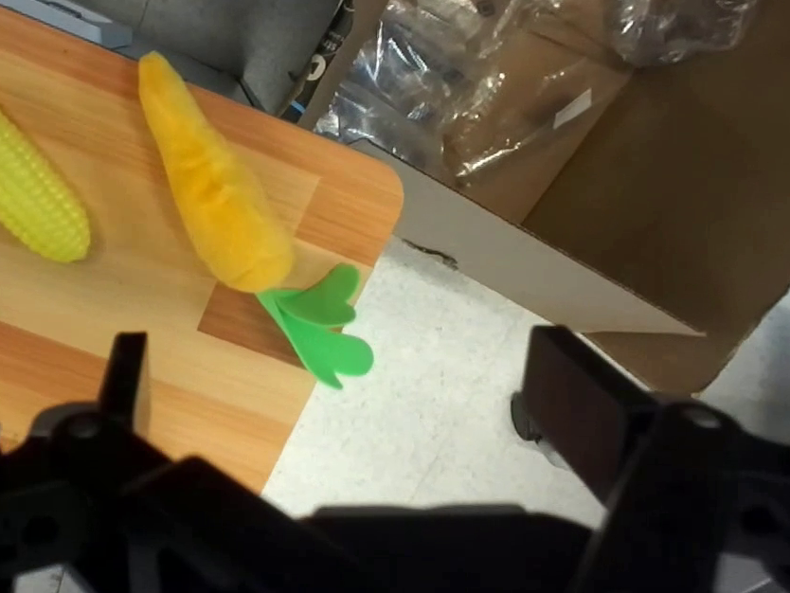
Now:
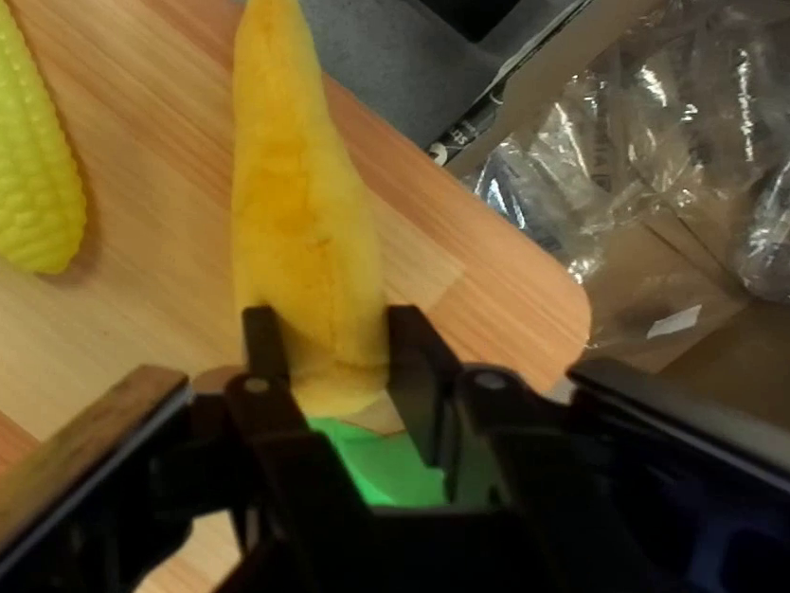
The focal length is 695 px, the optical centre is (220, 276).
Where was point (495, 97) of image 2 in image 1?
[348, 6]
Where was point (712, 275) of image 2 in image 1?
[598, 57]
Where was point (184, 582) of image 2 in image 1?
[217, 410]
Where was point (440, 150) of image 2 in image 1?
[319, 59]
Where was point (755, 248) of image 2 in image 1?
[626, 25]
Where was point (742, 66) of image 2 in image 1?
out of view
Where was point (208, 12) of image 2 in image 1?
[120, 73]
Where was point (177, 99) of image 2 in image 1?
[118, 131]
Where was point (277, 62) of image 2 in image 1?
[170, 100]
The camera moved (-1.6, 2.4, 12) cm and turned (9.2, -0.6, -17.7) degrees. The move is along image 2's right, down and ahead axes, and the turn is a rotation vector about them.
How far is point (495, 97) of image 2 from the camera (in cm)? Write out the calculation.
In image 1: (348, 6)
Lens distortion: small
Without the rotation = (348, 6) rotated by (-9.2, 0.6, 17.7) degrees = (406, 175)
Disparity in x = 406 − 495 = -89 px
Pixels from centre = 406 − 220 = 186 px
Depth = (focal length × move right − pixels from centre × move ahead) ÷ disparity = (695 × (-1.6) − 186 × 12) ÷ (-89) = (-1112 − 2232) ÷ (-89) = -3344 ÷ (-89) = 37.6 cm
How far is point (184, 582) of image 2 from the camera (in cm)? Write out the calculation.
In image 1: (217, 410)
Lens distortion: small
Without the rotation = (217, 410) rotated by (-9.2, 0.6, 17.7) degrees = (164, 522)
Disparity in y = 522 − 582 = -60 px
Pixels from centre = 522 − 276 = 246 px
Depth = (focal length × move down − pixels from centre × move ahead) ÷ disparity = (695 × 2.4 − 246 × 12) ÷ (-60) = (1668 − 2952) ÷ (-60) = -1284 ÷ (-60) = 21.4 cm
